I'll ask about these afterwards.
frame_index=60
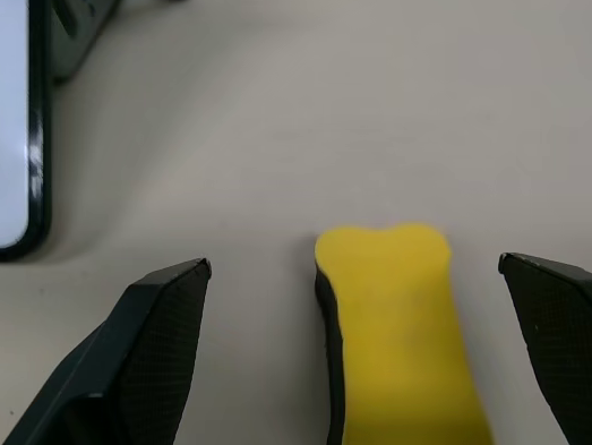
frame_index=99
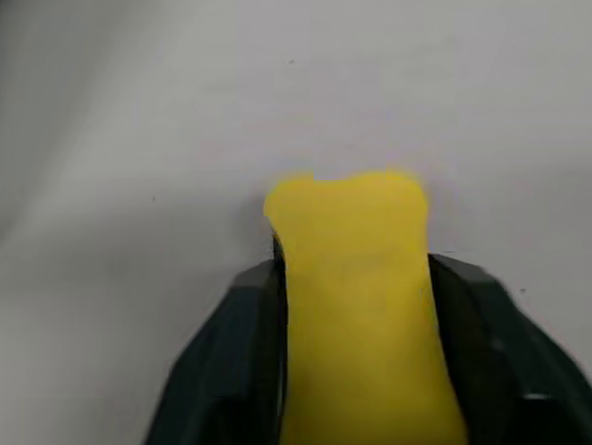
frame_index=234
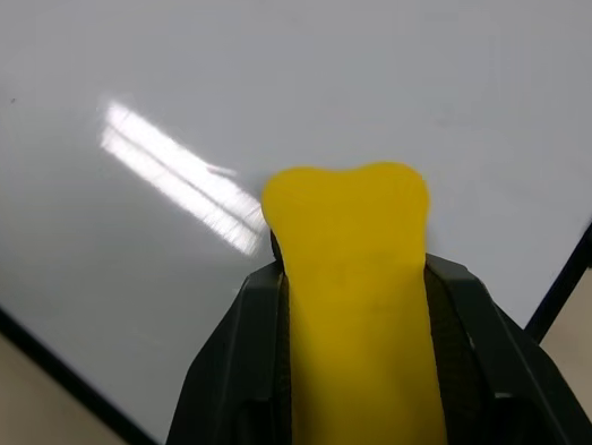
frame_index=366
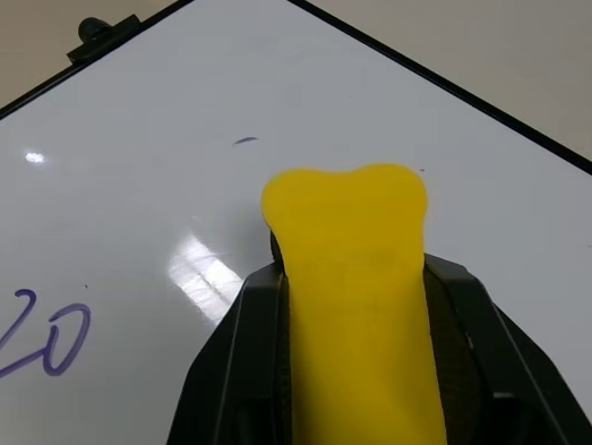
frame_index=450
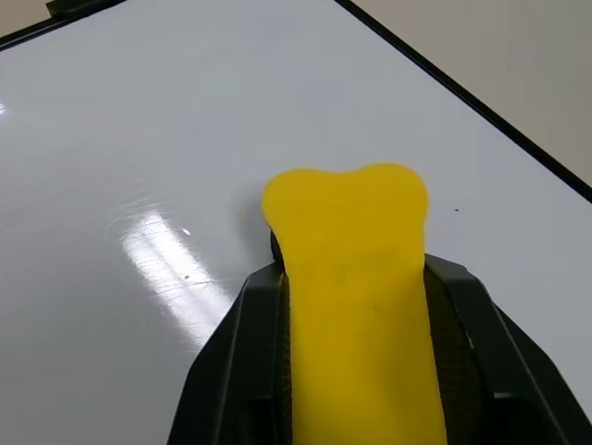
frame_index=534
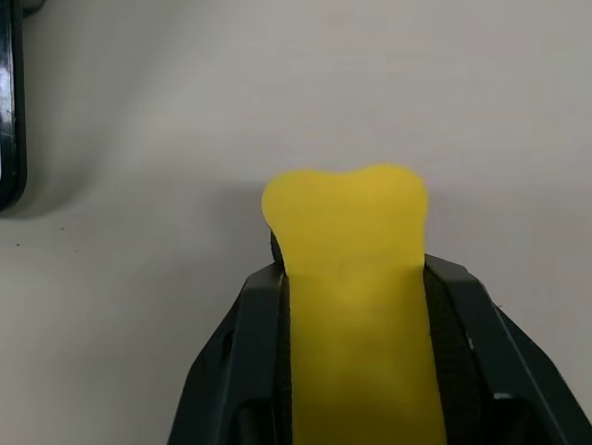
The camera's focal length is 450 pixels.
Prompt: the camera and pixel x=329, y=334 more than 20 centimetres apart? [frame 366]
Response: No.

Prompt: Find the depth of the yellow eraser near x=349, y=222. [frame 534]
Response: Looks like 9.3 centimetres.

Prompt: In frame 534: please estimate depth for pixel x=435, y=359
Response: Depth: 8.1 centimetres.

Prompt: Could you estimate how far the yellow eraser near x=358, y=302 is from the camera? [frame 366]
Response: 8.9 centimetres.

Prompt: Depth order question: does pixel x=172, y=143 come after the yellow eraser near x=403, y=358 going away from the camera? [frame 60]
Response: Yes.

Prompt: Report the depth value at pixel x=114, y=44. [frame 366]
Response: That's 17.2 centimetres.

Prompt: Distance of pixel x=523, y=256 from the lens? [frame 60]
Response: Around 9.4 centimetres.

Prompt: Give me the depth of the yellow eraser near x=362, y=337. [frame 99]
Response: The yellow eraser near x=362, y=337 sits about 8.3 centimetres away.

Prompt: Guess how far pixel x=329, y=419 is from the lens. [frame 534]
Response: It's roughly 7.8 centimetres from the lens.

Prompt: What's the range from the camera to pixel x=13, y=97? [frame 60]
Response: Depth: 13.1 centimetres.

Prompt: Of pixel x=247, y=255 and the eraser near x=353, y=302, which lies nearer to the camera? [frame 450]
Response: The eraser near x=353, y=302, I think.

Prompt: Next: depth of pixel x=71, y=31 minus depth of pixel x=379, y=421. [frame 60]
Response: Depth difference is 6.8 centimetres.

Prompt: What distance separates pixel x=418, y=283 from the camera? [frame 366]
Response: Somewhere near 9.0 centimetres.

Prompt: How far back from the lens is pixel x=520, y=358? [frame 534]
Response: Maybe 6.4 centimetres.

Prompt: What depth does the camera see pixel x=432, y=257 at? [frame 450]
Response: I'd say 9.8 centimetres.

